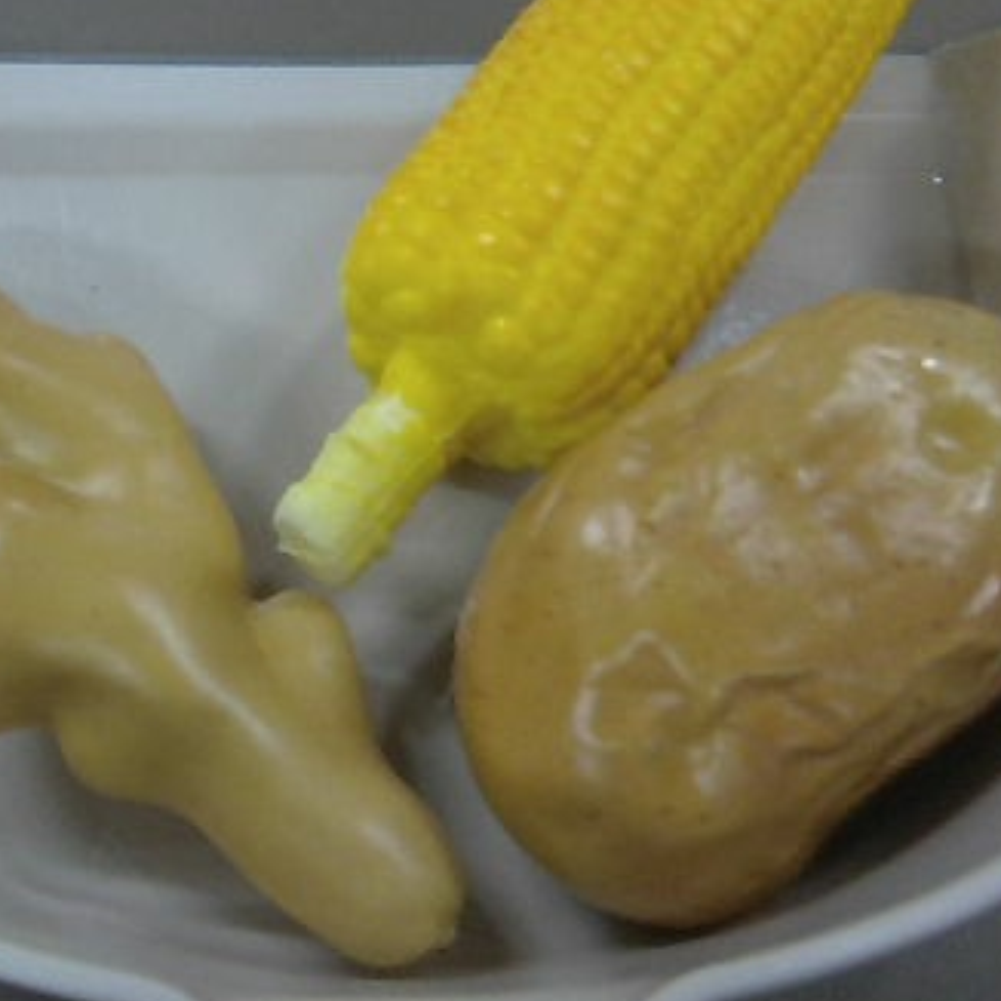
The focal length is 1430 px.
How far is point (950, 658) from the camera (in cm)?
16.6
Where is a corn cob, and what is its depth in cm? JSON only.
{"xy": [535, 265], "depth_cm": 20.8}
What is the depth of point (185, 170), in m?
0.27
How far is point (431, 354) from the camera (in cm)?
21.3
